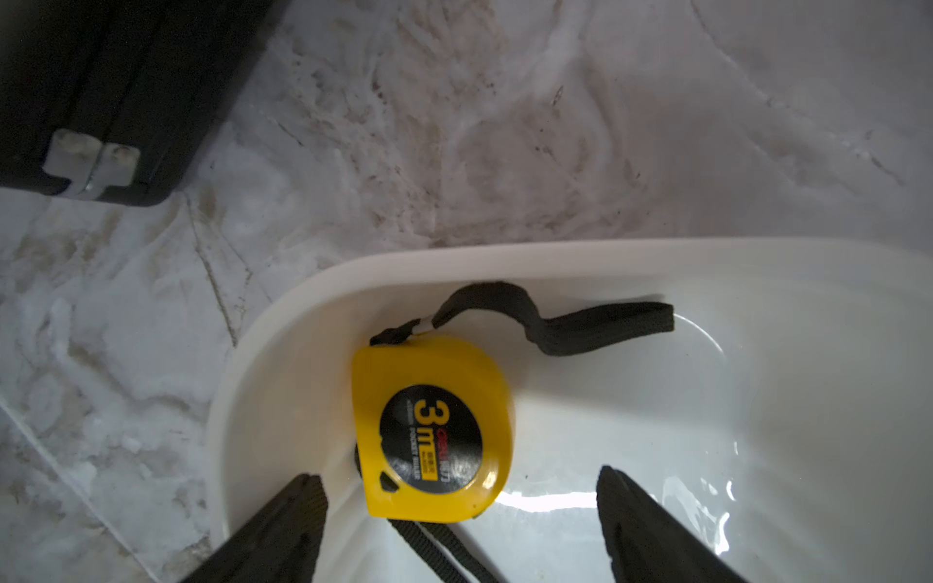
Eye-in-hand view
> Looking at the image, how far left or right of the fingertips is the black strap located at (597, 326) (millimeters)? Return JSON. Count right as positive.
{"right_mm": 46}
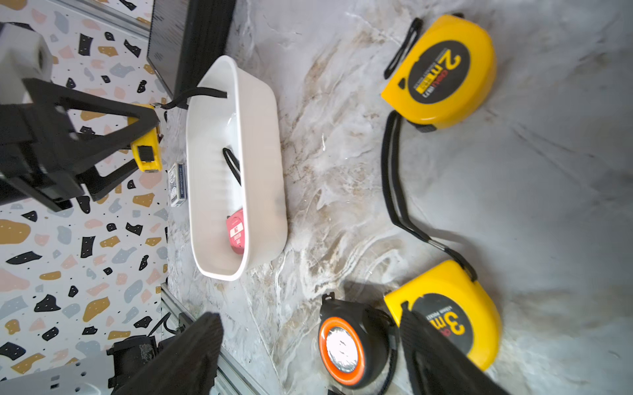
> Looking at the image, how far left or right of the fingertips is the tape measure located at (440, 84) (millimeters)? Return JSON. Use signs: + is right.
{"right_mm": 77}
